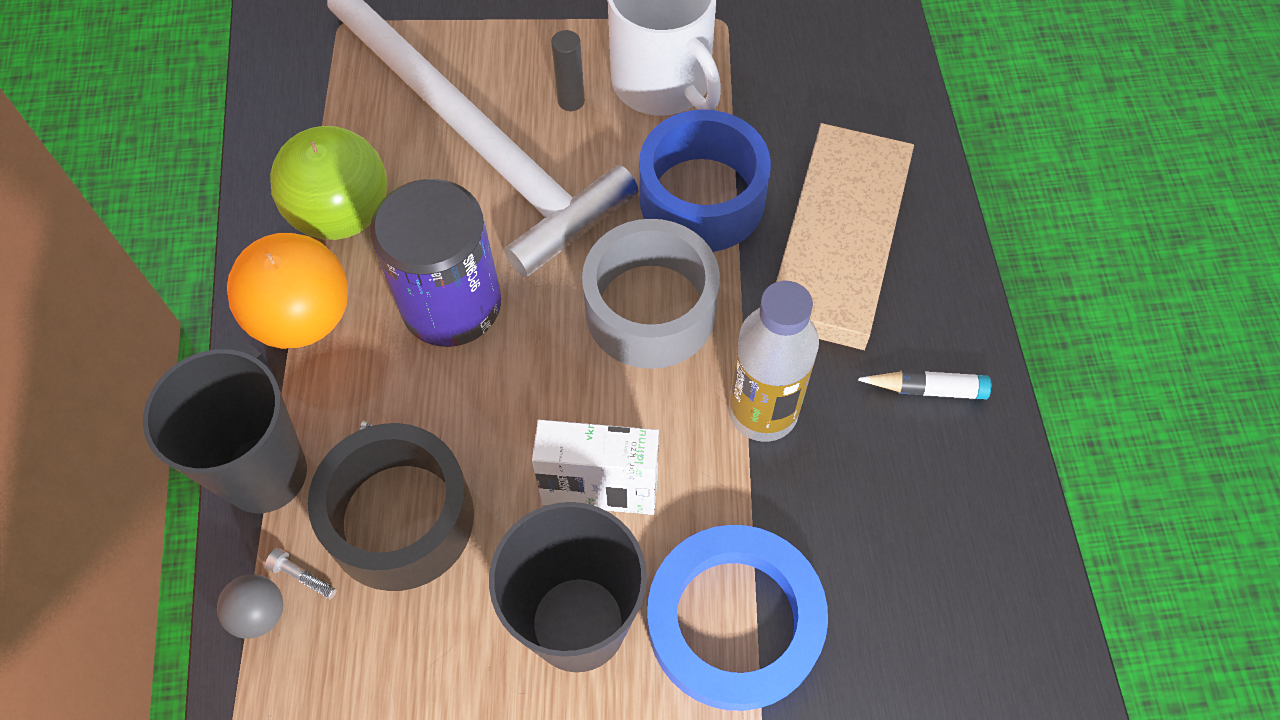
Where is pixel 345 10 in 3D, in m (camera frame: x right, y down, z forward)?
(-0.242, -0.287, 0.943)

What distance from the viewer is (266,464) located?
0.70 metres

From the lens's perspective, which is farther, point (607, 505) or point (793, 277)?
point (793, 277)

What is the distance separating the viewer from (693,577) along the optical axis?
29.46 inches

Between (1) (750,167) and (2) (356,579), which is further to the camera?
(1) (750,167)

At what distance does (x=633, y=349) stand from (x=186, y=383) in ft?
0.95

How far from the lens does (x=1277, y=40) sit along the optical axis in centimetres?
175.3

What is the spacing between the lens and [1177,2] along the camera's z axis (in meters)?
1.79

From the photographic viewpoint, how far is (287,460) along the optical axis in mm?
731

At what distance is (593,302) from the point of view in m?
0.79

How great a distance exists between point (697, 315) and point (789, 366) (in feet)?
0.35

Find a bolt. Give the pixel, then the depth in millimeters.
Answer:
(297,572), 743 millimeters

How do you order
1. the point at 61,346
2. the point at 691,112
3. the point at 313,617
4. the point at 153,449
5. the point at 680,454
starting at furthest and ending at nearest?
the point at 61,346
the point at 691,112
the point at 680,454
the point at 313,617
the point at 153,449

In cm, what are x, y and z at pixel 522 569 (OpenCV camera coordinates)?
(-7.1, 12.6, 69.1)

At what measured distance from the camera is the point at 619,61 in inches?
34.97

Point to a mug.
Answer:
[663,56]

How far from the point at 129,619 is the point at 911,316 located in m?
0.95

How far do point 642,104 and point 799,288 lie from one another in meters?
0.30

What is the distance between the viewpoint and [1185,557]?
4.565ft
